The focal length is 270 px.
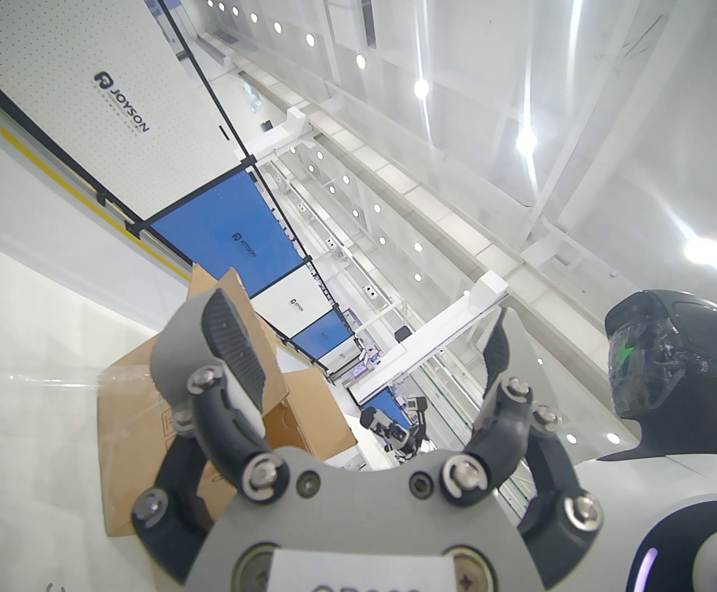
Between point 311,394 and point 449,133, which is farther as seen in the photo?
point 449,133

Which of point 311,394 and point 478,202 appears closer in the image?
point 311,394

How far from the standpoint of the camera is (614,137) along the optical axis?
339.1cm

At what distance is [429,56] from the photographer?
4687mm

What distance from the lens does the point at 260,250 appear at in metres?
2.949

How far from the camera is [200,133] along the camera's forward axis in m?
1.913

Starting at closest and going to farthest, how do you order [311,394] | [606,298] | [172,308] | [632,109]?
[311,394] → [172,308] → [632,109] → [606,298]

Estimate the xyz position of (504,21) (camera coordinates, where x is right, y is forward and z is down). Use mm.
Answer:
(2021, 3547, -4003)

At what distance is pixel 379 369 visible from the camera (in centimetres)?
670.8

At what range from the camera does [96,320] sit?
17.86 inches

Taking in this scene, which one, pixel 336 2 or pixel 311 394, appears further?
pixel 336 2

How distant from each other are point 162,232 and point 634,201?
6.008 meters

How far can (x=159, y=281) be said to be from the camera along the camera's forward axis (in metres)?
2.074

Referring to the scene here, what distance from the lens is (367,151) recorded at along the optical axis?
7216 mm

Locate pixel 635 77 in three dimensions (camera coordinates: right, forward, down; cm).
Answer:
(335.6, 285.1, -272.6)

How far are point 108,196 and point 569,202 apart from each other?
6060 millimetres

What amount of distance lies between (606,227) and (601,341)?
235.2 centimetres

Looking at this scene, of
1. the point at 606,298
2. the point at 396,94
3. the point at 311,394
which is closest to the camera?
the point at 311,394

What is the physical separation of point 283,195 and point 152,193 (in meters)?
6.606

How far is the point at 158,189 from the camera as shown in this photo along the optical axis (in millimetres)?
2024

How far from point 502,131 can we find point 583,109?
1.348 metres

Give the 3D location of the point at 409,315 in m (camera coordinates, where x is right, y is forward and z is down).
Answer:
(1.333, 8.164, 0.593)

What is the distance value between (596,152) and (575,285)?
2648 mm
